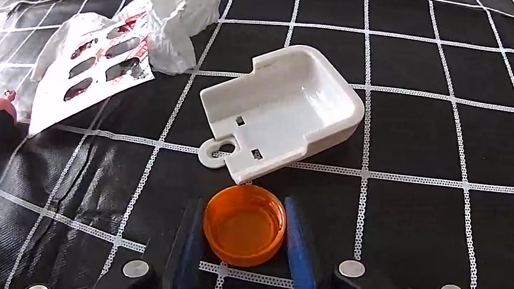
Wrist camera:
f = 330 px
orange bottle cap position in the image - x=245, y=231
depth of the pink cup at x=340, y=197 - Pink cup not found.
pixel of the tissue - x=181, y=19
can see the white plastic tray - 1.
